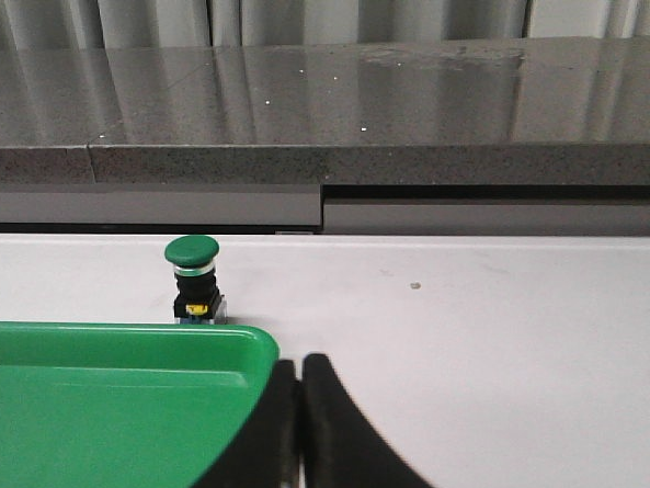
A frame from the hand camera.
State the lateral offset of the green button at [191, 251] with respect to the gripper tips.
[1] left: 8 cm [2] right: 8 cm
[1] left: 8 cm
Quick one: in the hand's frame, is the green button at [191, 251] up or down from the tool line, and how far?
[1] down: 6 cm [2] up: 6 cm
[1] down: 6 cm
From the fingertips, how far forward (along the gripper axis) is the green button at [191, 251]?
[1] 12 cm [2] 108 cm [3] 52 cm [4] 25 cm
[4] 25 cm
